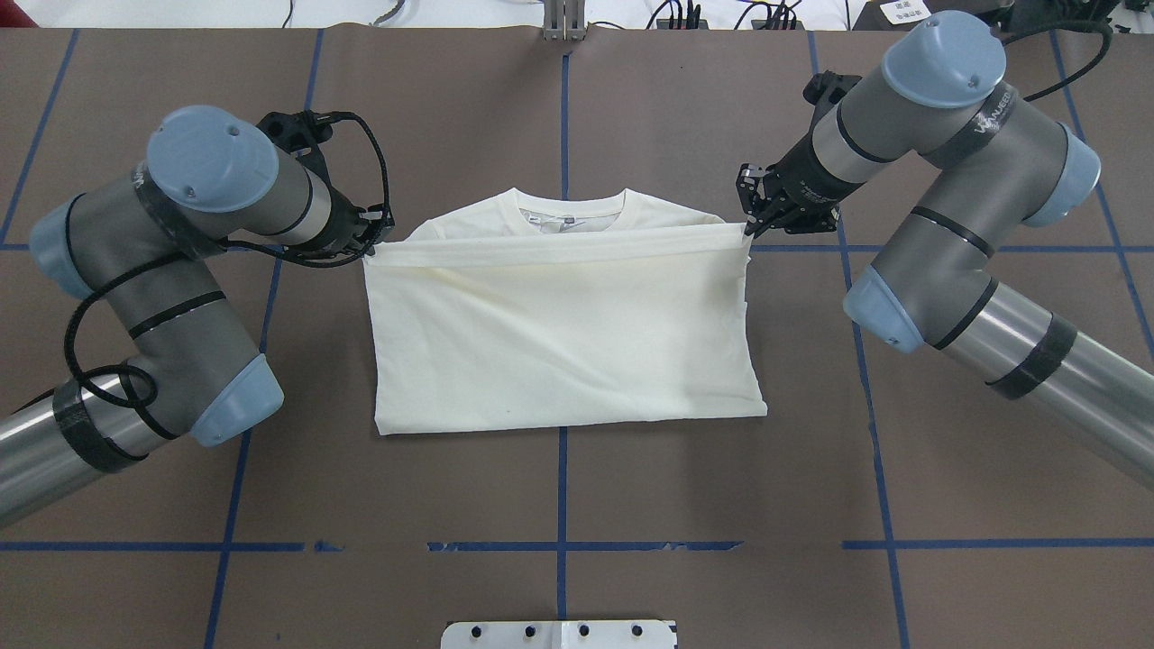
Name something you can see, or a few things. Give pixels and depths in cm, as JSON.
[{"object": "grey aluminium frame post", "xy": [563, 19], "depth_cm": 98.9}]
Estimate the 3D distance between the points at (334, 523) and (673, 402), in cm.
44.1
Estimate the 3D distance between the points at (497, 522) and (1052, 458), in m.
0.703
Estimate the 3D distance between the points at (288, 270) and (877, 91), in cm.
75.9
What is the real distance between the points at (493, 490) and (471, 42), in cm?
71.3
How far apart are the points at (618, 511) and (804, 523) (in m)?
0.227
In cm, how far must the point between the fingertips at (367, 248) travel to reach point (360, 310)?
11.2
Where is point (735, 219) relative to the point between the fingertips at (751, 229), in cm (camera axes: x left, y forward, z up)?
-1.3, 13.5, 3.5
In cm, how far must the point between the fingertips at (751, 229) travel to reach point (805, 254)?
15.8
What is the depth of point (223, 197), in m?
0.458
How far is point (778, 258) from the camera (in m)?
0.896
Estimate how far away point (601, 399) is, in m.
0.795
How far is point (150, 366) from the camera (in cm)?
47.9
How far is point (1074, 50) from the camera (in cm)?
103.3
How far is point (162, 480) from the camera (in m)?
0.778
